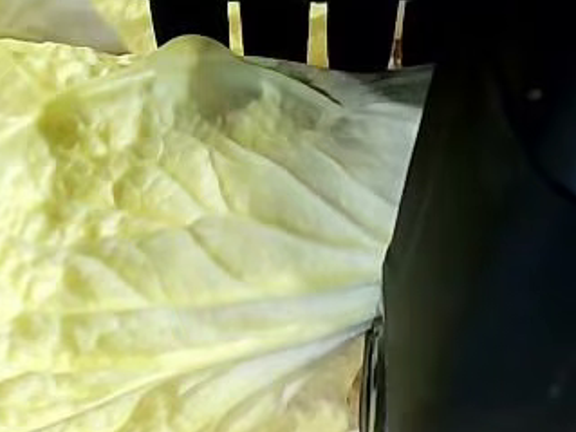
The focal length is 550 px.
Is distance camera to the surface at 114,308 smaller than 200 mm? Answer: yes
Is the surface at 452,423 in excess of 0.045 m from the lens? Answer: yes
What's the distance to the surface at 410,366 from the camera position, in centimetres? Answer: It's roughly 7.3 cm from the lens.
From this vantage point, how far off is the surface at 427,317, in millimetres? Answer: 67 mm, roughly.
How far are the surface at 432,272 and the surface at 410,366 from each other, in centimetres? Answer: Somewhere around 1.6 cm.
